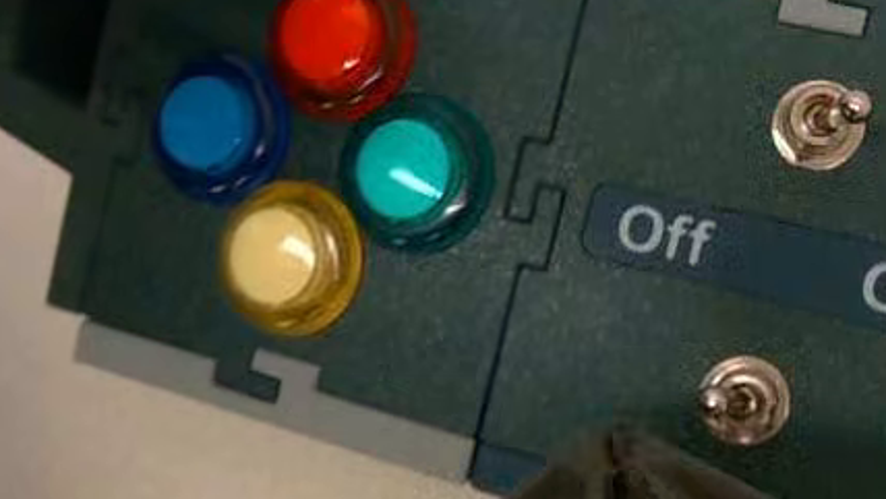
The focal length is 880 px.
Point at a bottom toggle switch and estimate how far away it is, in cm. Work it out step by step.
Pixel: (742, 400)
Edges: (696, 401), (791, 401)
Size in the image = 791 - 696 = 95 px
Physical size ~ 1.8 cm
Distance from the camera = focal length * physical size / size in the image = 880 * 1.8 / 95 = 16.7 cm
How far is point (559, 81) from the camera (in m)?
0.178
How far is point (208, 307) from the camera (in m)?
0.196
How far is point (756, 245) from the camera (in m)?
0.169
